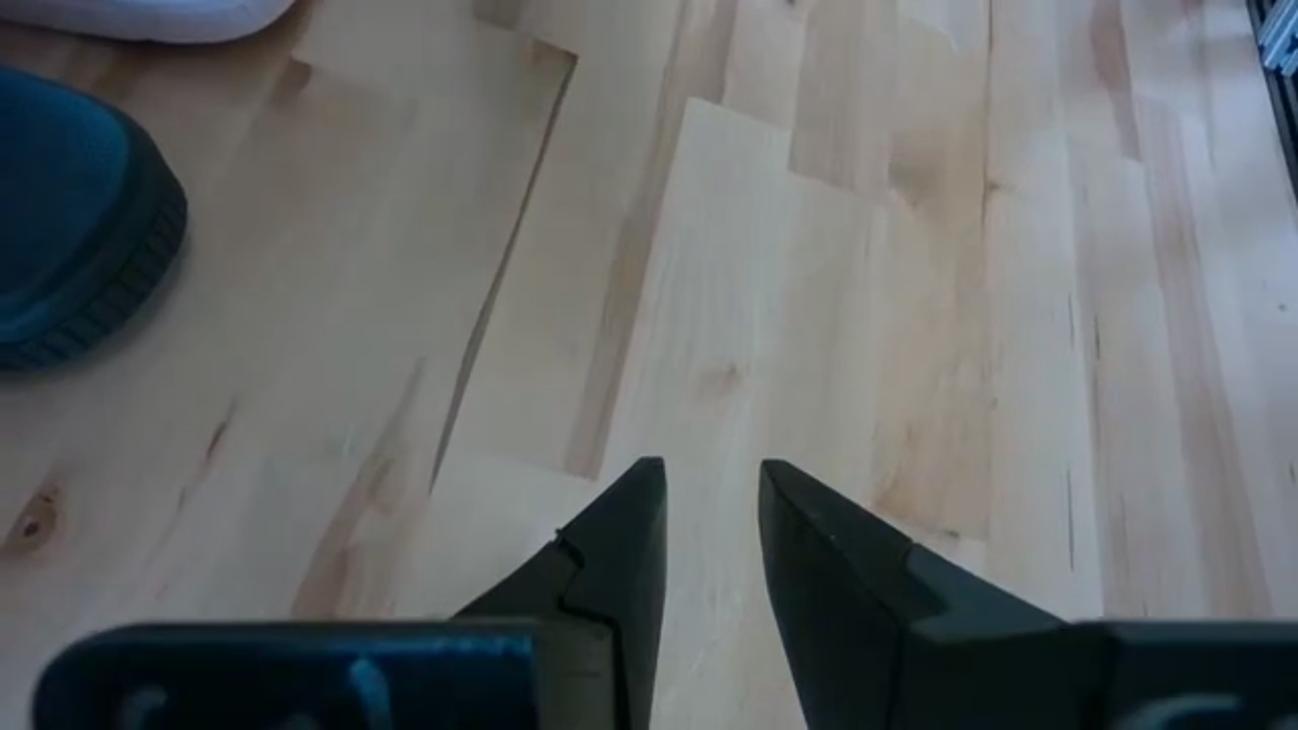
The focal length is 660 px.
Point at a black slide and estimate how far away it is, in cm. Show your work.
Pixel: (92, 195)
Edge pixels: (93, 100), (93, 347)
Apparent span = 347 − 100 = 247 px
Real span ≈ 6.1 cm
Distance = focal length × real span ÷ apparent span = 660 × 6.1 ÷ 247 = 16.3 cm
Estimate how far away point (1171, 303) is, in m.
0.283
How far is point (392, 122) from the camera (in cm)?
21.4
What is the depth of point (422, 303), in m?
0.195
